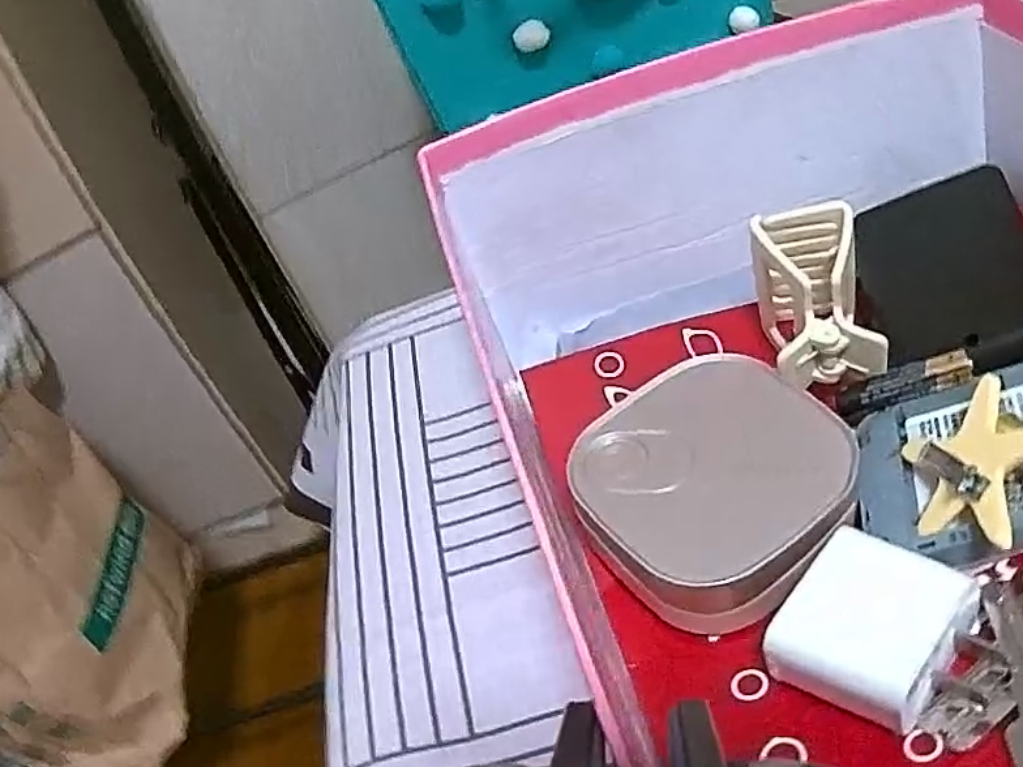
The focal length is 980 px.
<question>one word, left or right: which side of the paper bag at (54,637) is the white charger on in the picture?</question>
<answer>right</answer>
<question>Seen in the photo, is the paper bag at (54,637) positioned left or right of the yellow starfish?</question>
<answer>left</answer>
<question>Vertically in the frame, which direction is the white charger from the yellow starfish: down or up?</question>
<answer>down</answer>
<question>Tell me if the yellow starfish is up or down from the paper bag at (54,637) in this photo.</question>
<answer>up</answer>
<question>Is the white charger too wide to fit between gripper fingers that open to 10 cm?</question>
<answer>No.</answer>
